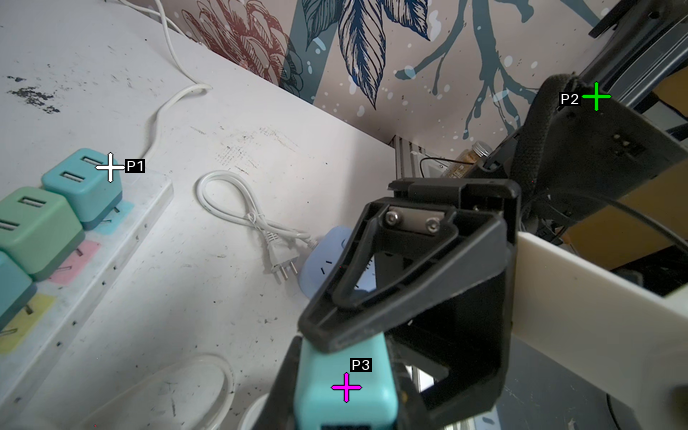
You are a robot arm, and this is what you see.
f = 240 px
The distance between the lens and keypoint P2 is 5.1in.
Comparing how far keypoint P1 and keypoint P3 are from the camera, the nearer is keypoint P3.
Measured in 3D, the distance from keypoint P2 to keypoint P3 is 7.2in.
